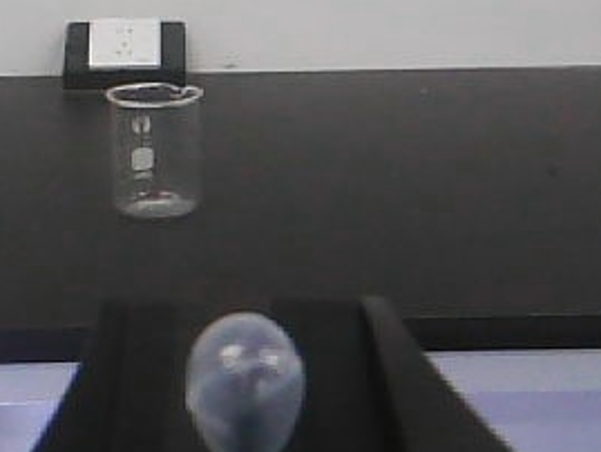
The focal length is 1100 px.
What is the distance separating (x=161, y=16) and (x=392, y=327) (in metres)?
1.294

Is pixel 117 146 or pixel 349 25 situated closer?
pixel 117 146

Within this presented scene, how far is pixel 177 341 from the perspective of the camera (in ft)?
0.343

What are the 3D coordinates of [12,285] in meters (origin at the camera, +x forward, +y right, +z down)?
(0.745, -0.194, 0.040)

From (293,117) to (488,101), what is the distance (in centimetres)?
22.5

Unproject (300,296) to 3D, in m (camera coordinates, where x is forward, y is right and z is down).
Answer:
(0.734, 0.000, 0.046)

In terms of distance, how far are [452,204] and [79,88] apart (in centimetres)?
56.5

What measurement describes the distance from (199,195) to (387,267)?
184mm

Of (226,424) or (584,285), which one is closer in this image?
(226,424)

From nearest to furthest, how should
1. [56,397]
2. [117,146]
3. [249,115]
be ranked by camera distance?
[56,397] → [117,146] → [249,115]

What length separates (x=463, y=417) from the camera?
96mm

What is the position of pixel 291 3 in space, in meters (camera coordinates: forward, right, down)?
(1.372, -0.011, -0.280)

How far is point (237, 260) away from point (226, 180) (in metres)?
0.184

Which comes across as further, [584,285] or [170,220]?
[170,220]

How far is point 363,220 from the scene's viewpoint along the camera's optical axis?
0.872 metres

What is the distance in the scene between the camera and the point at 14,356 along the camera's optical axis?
687 millimetres

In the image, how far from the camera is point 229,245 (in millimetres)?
818

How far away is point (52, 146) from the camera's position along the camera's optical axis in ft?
3.482

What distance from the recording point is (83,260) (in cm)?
78.7

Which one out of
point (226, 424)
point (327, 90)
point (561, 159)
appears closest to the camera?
point (226, 424)

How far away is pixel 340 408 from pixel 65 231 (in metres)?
0.762

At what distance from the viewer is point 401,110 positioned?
1.199 meters

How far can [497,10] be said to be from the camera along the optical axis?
139.8cm
